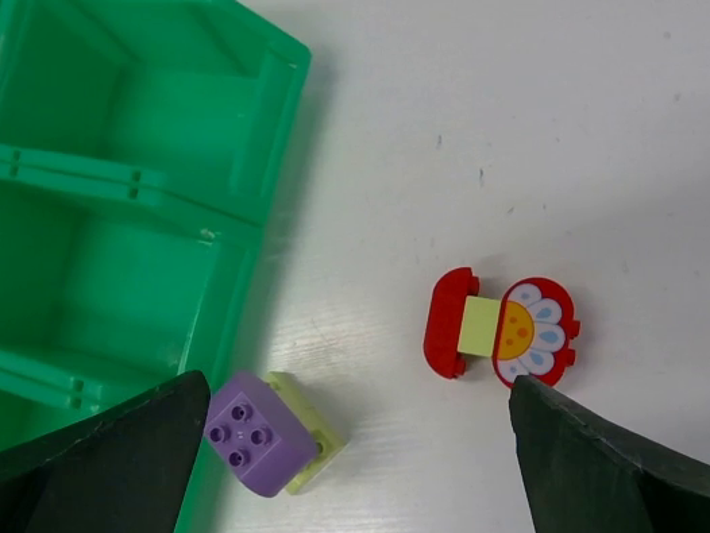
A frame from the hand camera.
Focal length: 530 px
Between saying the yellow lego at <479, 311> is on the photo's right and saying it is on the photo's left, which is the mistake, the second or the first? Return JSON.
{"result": "the second"}
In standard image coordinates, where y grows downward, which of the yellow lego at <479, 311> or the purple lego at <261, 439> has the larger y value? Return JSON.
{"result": "the purple lego"}
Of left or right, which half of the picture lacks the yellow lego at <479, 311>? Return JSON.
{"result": "left"}
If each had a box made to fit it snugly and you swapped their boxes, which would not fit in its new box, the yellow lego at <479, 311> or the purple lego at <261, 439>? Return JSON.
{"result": "the purple lego"}
